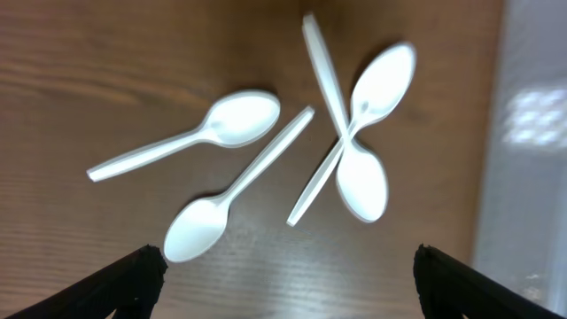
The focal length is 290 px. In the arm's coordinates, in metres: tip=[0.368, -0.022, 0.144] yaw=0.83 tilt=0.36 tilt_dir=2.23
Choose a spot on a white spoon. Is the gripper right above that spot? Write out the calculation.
White spoon: pixel (363, 184)
Spot straight below the gripper: (272, 180)
Gap right in the picture ~ 0.076 m
Gap up in the picture ~ -0.002 m
Picture right, in the arm's axes = (cos(yaw), sin(yaw)) = (cos(0.83), sin(0.83)) = (0.675, 0.738)
Picture up, in the arm's axes = (-sin(yaw), cos(yaw)) = (-0.738, 0.675)
Move = gap right * picture right + gap up * picture up = 0.076 * (0.675, 0.738) + (-0.002) * (-0.738, 0.675) = (0.053, 0.055) m
Target = tip + move = (0.368, -0.022) + (0.053, 0.055) = (0.421, 0.033) m
Length of the move = sqrt(0.053**2 + 0.055**2) = 0.076 m
Lined up (within 0.02 m)? 0.076 >= 0.02, so no
